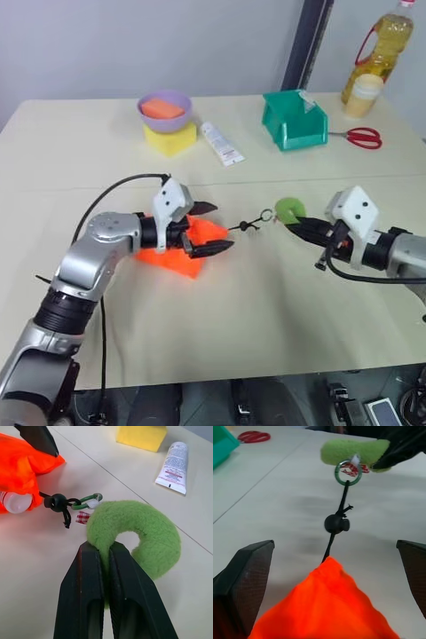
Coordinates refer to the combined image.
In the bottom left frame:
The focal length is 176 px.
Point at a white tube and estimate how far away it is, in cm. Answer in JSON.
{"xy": [17, 502], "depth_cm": 19.5}
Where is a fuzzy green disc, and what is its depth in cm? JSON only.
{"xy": [144, 532], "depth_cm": 9.2}
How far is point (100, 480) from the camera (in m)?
0.304
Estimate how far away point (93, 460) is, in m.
0.339
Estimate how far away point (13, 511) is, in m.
0.200
